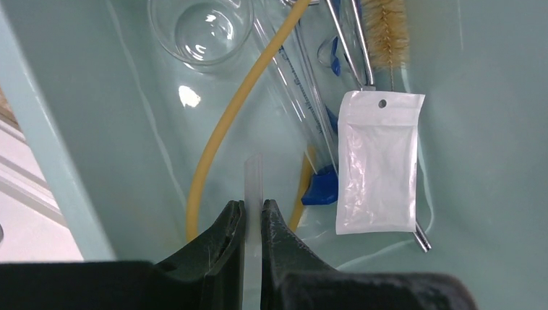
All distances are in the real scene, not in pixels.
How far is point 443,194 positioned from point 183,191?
0.187 m

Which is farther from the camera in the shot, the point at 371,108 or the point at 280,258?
the point at 371,108

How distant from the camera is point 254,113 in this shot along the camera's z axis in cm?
25.0

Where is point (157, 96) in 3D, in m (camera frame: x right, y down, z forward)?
(-0.086, -0.043, 0.228)

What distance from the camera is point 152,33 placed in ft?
0.734

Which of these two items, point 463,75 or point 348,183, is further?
point 348,183

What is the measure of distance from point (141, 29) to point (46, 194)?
0.141 metres

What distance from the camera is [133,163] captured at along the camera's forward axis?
164 mm

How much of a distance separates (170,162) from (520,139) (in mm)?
211

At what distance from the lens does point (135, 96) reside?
197mm

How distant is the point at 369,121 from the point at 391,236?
0.106 m

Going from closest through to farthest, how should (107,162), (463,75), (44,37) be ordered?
(44,37) < (107,162) < (463,75)

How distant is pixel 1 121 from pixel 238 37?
182mm

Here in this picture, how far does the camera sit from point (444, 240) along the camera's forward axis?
0.216 meters

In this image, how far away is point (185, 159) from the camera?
244mm

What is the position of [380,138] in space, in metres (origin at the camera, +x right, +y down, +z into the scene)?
(0.073, -0.011, 0.212)

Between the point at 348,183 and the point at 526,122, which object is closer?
the point at 526,122

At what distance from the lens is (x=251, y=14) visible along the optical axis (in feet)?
0.759

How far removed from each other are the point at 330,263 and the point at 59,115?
0.214m

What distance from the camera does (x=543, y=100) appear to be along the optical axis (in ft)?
0.445

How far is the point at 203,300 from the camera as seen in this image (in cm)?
4.7

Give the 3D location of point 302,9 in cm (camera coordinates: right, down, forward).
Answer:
(1.8, -9.2, 19.6)

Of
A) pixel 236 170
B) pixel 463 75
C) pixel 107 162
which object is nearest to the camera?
pixel 107 162
